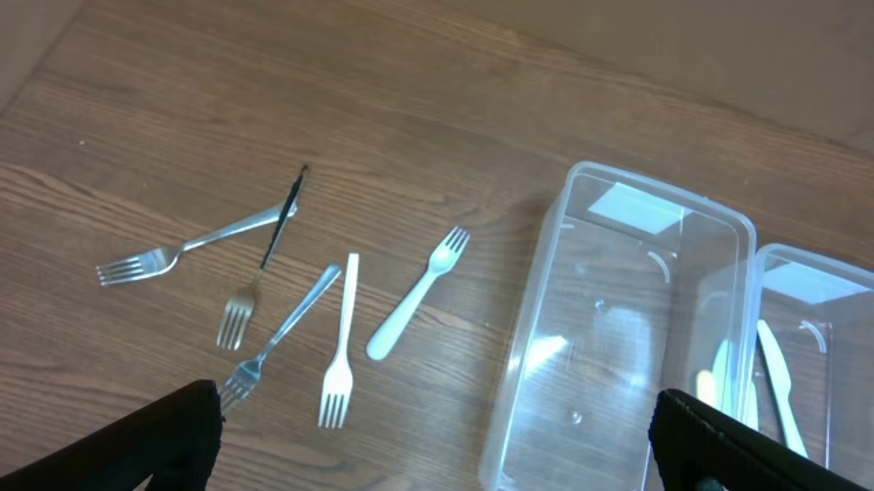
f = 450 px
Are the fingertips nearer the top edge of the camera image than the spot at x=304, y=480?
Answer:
yes
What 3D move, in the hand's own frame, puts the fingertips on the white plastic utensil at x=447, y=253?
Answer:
right 0.4 inches, down 5.5 inches, forward 13.7 inches
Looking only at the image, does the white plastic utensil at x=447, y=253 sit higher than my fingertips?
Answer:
yes
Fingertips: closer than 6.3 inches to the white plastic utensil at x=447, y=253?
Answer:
no
